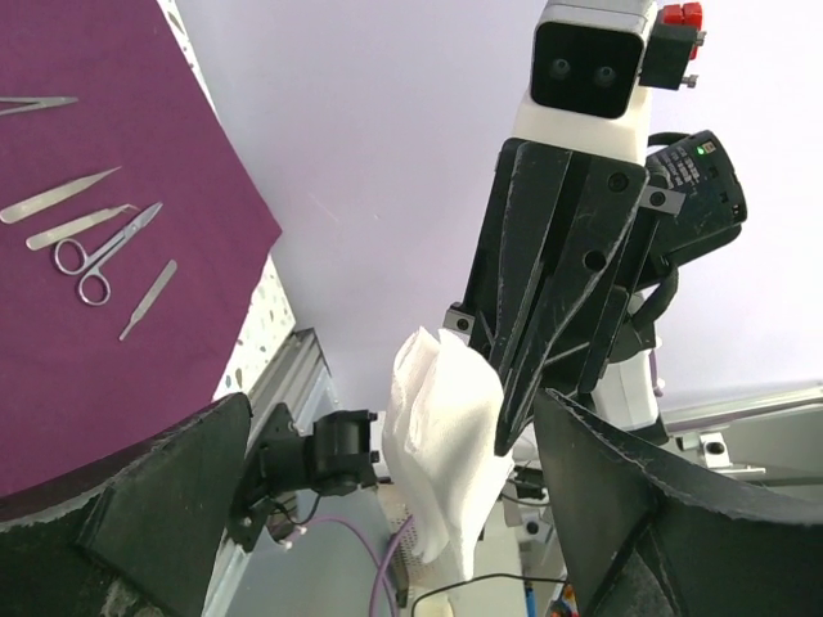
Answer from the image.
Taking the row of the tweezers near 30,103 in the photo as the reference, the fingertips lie below it.
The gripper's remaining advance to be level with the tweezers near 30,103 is 11.8 in.
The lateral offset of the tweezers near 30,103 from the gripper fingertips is 11.5 in left.
